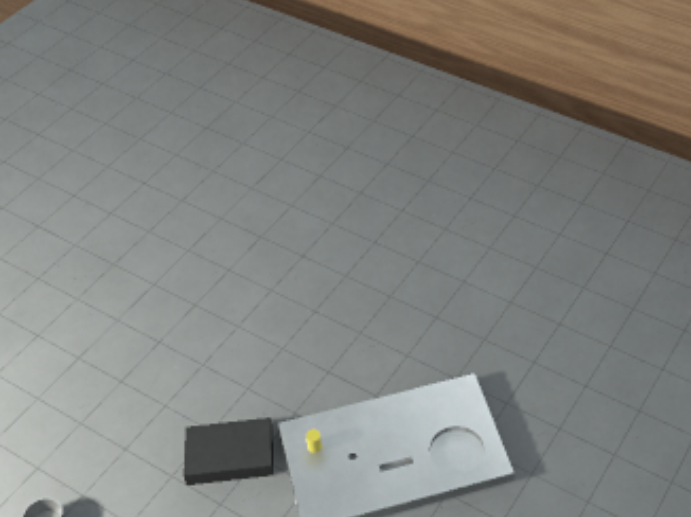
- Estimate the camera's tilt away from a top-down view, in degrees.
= 43
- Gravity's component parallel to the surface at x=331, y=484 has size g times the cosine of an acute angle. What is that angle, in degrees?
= 90
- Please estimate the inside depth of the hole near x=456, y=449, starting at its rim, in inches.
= 0.2
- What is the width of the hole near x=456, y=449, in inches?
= 1.8
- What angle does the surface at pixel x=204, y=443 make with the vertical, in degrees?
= 90
